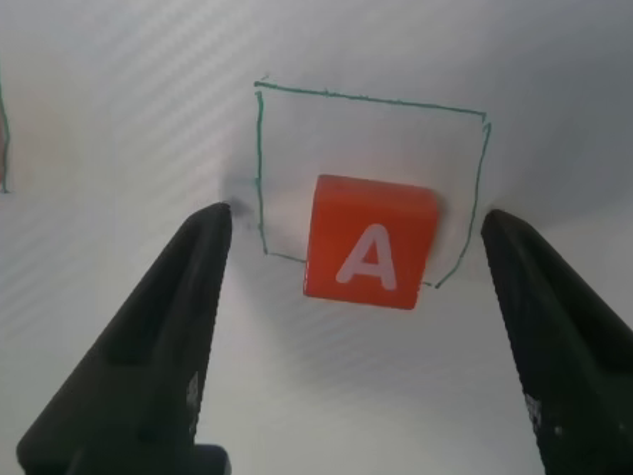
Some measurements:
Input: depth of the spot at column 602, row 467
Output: 2.8 inches.
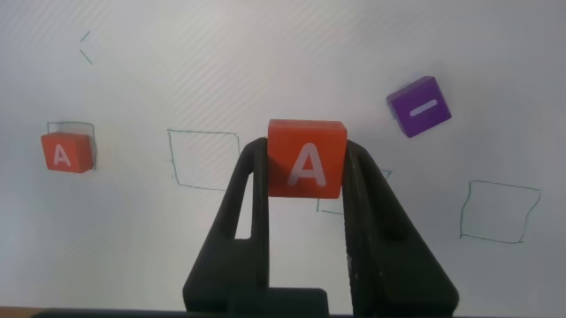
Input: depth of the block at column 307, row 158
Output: 4.4 inches.
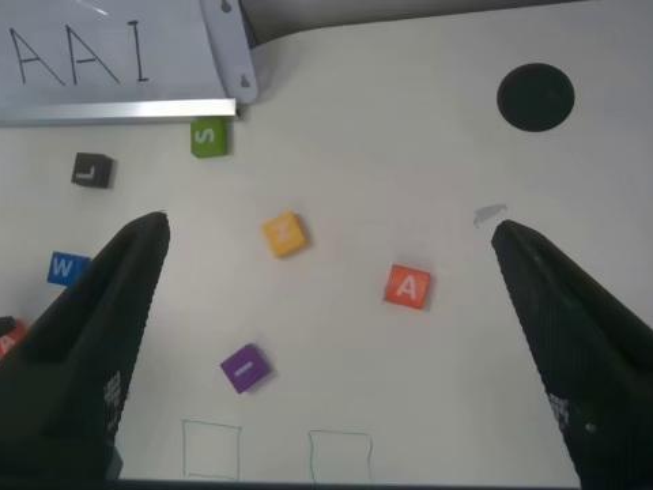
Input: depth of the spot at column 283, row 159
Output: 15.5 inches.
